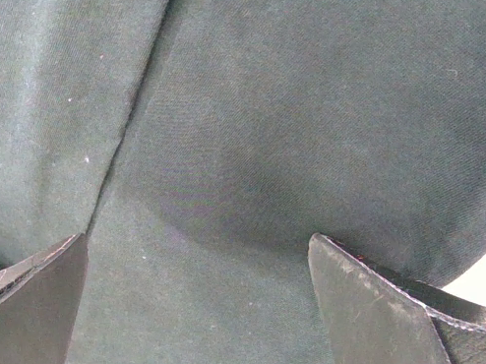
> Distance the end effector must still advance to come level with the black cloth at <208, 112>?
0.028 metres along the approach axis.
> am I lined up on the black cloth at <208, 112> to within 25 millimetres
Nope.
